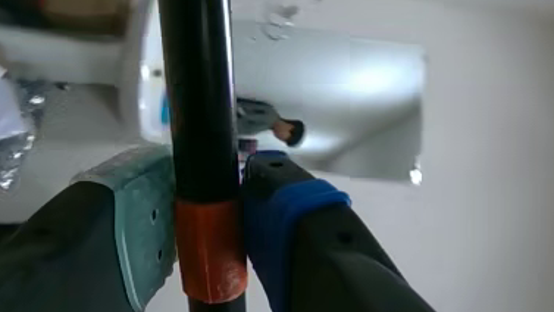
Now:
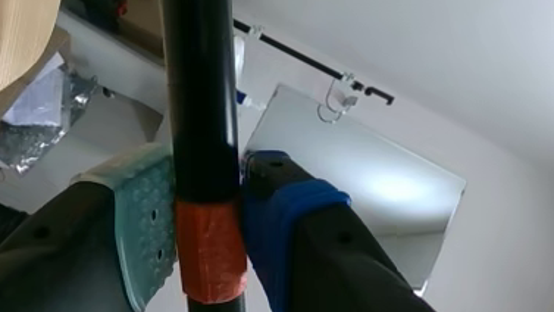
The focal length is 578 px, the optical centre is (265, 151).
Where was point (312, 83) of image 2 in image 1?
[252, 6]
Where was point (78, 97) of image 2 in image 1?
[33, 99]
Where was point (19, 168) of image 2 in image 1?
[4, 184]
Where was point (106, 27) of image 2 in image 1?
[37, 24]
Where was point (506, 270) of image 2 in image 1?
[489, 117]
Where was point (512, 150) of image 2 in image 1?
[459, 4]
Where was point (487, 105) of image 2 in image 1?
out of view
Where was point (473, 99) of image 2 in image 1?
out of view
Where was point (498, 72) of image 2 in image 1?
out of view
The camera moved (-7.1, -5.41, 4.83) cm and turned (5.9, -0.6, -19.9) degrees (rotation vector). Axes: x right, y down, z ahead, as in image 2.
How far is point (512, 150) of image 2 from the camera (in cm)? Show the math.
Match in image 1: (459, 4)
Lens distortion: small
Corrected for the turn = (459, 4) rotated by (-5.9, 0.6, 19.9) degrees = (491, 139)
Shift in x = 491 - 512 = -21 px
Pixels from centre = 491 - 265 = 226 px
Depth = (focal length * move right - pixels from centre * move ahead) / shift = (578 * (-7.1) - 226 * 4.83) / (-21) = (-4103.8 - 1091.58) / (-21) = -5195.38 / (-21) = 247.4 cm
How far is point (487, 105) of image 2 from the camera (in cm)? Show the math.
Match in image 1: out of view, so can't triangulate
Estimated depth: about 222.4 cm
